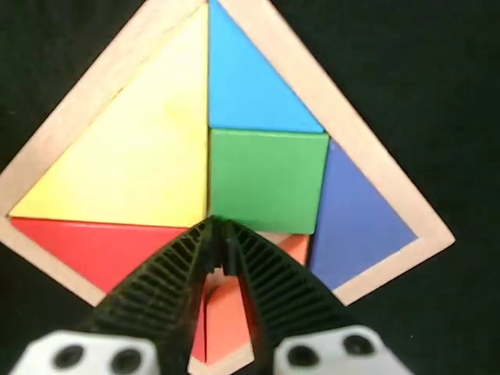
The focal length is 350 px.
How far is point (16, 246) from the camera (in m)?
0.137
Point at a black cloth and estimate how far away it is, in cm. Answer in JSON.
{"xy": [416, 62], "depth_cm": 10.9}
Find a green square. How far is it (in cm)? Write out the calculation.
Position in the image: (266, 173)
Endpoints: (211, 179), (321, 184)
Apparent span = sqrt((321 - 211)^2 + (184 - 179)^2) = 110 px
True span ≈ 3.9 cm
Distance from the camera = focal length * true span / apparent span = 350 * 3.9 / 110 = 12.4 cm
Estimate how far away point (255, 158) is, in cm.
12.2
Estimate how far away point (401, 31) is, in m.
0.105
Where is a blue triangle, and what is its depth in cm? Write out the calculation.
Position in the image: (251, 98)
Endpoints: (209, 113), (269, 63)
Apparent span = sqrt((269 - 209)^2 + (113 - 63)^2) = 78 px
True span ≈ 2.4 cm
Distance from the camera = focal length * true span / apparent span = 350 * 2.4 / 78 = 10.8 cm
